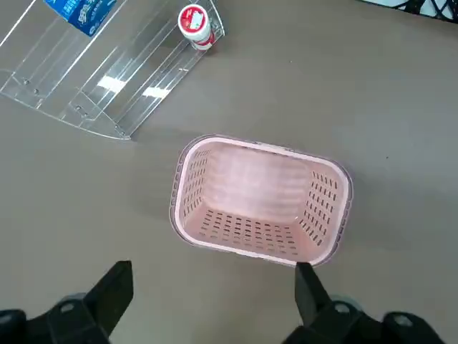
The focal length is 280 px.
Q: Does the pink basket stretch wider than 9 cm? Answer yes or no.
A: Yes
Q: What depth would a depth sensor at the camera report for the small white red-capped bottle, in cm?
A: About 48.4 cm
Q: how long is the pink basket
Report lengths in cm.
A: About 29.7 cm
